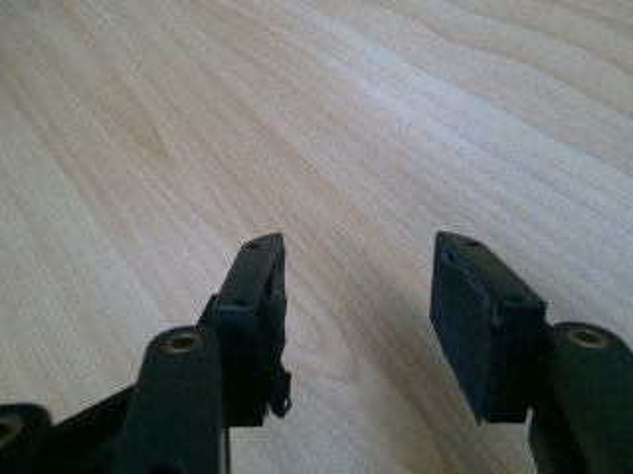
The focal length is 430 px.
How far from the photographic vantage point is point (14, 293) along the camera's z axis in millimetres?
179

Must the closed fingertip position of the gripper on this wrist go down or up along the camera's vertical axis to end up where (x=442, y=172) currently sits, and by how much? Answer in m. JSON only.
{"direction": "up", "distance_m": 0.028}

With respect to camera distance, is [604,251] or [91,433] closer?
[91,433]

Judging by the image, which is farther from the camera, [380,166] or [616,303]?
[380,166]

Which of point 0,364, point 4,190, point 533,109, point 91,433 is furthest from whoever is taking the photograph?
point 4,190

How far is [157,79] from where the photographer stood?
195 mm

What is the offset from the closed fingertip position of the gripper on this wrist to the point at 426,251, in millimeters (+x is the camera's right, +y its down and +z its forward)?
(24, -2, 23)

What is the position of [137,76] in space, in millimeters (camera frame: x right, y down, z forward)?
(-83, -75, 200)

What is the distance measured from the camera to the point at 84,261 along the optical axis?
0.571ft

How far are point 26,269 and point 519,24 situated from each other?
21.6 centimetres

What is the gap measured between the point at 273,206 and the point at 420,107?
63 mm

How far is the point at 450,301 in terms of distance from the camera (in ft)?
0.29

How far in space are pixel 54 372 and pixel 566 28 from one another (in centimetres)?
22.2

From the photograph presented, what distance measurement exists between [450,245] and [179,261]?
106 mm

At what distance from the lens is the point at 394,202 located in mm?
144

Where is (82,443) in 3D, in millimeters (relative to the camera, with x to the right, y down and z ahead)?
(-33, 29, 61)

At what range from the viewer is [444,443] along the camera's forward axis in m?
0.12

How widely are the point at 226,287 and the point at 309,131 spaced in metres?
0.10

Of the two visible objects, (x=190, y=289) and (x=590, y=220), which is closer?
(x=590, y=220)

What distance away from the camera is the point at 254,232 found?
0.512ft

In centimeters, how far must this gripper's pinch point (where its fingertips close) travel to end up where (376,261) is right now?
2.9

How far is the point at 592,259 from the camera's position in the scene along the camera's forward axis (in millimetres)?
121

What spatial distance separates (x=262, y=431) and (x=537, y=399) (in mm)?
89

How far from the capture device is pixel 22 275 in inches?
7.13

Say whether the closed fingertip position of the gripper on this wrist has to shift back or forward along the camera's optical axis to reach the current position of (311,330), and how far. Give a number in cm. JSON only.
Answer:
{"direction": "forward", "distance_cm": 2.6}

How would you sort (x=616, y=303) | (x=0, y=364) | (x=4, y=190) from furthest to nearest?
(x=4, y=190) → (x=0, y=364) → (x=616, y=303)

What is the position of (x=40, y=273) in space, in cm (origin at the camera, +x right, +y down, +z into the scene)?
(-11.4, 1.5, 17.9)
